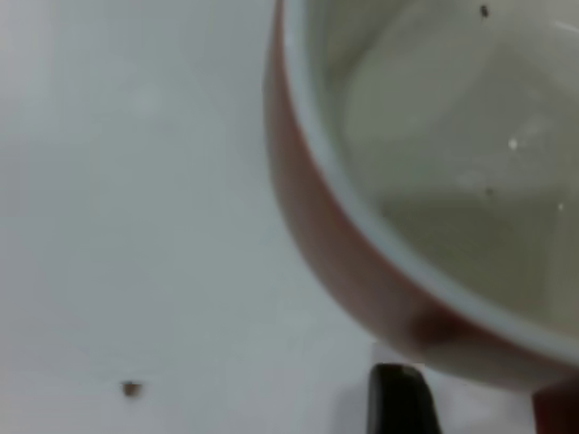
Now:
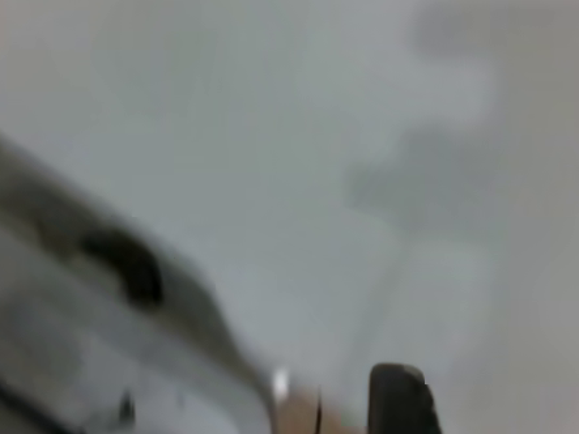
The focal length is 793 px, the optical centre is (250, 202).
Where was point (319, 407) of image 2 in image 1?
out of view
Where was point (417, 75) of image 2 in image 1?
out of view
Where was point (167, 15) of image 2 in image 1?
out of view
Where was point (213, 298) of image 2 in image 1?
out of view
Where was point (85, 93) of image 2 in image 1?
out of view
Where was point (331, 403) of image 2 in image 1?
out of view
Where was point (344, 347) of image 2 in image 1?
out of view
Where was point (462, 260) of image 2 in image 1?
out of view
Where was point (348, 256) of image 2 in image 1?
out of view
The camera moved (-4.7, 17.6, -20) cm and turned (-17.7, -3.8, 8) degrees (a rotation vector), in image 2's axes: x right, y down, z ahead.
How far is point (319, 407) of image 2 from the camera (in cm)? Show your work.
Same point in image 1: out of view, so can't triangulate
Estimated depth ≈ 43.6 cm
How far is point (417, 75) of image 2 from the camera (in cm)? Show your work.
Same point in image 1: out of view, so can't triangulate
Estimated depth ≈ 38.3 cm
